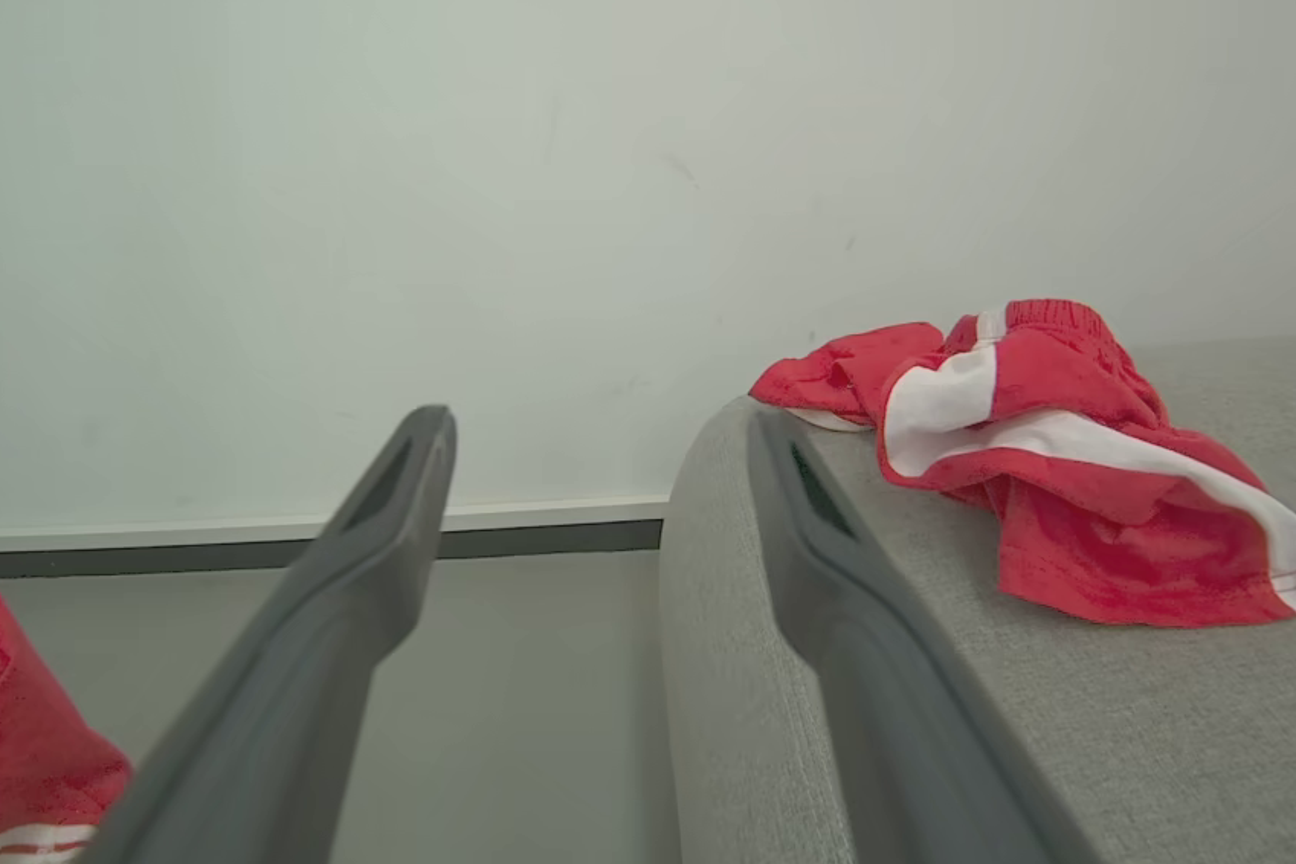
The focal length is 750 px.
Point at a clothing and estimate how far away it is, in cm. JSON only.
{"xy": [1009, 405], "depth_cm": 27.7}
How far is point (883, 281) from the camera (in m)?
0.719
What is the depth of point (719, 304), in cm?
73.0
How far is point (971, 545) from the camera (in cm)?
32.0
